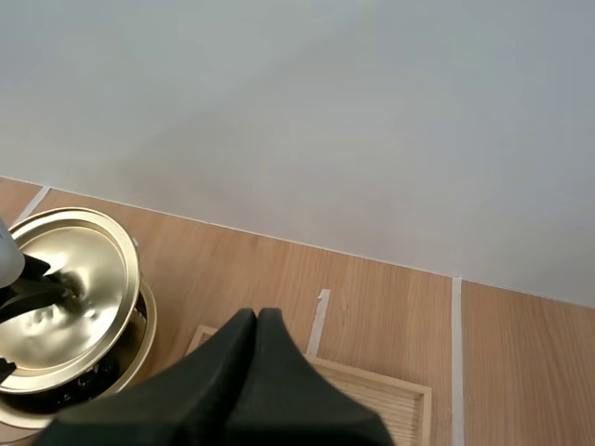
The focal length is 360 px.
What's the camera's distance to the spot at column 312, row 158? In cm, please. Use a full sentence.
The distance between the lens and the spot at column 312, row 158 is 36.5 centimetres.

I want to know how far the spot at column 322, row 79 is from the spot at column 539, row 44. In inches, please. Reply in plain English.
Straight-line distance, the spot at column 322, row 79 to the spot at column 539, row 44: 5.9 inches.

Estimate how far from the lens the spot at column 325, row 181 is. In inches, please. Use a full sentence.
In this image, the depth of the spot at column 325, row 181 is roughly 15.3 inches.

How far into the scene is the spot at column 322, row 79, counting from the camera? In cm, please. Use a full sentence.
The spot at column 322, row 79 sits 29.0 centimetres from the camera.

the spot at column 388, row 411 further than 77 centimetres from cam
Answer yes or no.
No.

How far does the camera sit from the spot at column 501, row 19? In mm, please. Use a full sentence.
The depth of the spot at column 501, row 19 is 226 millimetres.

